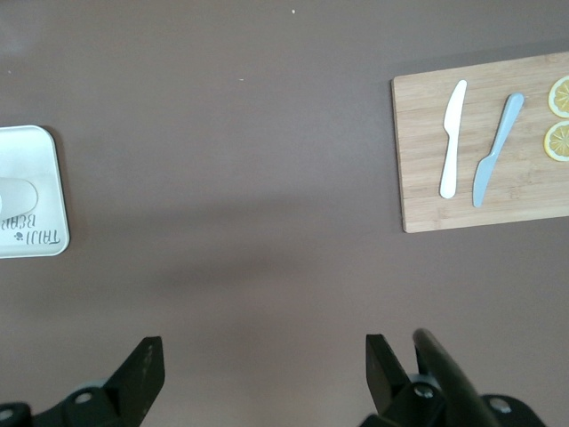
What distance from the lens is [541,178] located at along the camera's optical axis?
51.6 cm

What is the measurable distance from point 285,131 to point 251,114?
0.200 ft

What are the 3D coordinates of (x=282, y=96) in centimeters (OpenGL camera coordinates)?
(-0.7, 18.5, -53.6)

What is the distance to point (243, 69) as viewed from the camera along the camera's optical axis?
0.534m

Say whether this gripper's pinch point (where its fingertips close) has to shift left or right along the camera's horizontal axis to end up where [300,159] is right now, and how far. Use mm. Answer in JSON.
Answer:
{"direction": "right", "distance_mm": 32}

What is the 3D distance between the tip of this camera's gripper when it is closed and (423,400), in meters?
0.082

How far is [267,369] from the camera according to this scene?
0.605 metres

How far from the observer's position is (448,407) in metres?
0.098

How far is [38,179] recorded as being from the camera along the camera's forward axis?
580 mm

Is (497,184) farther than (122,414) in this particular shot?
Yes

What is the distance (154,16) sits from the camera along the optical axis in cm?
53.1

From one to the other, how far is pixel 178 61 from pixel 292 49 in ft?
0.591

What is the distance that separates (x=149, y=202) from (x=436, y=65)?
50.3 centimetres

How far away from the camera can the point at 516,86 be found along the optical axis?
19.63 inches

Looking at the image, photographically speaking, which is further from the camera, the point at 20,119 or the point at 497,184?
the point at 20,119

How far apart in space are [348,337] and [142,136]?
1.575 ft

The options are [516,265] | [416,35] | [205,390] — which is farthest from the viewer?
[205,390]

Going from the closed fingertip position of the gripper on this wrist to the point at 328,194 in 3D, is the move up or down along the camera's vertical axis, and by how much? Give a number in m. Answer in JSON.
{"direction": "up", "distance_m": 0.093}

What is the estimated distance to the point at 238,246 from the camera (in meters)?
0.576

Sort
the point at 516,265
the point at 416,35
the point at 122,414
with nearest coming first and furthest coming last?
the point at 122,414, the point at 416,35, the point at 516,265

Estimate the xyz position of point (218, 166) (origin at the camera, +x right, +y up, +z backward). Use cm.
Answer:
(-11.1, 7.8, -55.9)

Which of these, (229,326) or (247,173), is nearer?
(247,173)

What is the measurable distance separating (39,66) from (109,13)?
146mm

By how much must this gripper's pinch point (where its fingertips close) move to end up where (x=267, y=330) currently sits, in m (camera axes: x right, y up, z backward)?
(-0.023, -0.140, -0.430)

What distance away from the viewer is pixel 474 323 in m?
0.567

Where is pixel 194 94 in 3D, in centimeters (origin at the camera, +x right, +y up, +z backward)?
(-14.7, 19.1, -54.5)

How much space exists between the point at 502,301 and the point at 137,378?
60.3cm
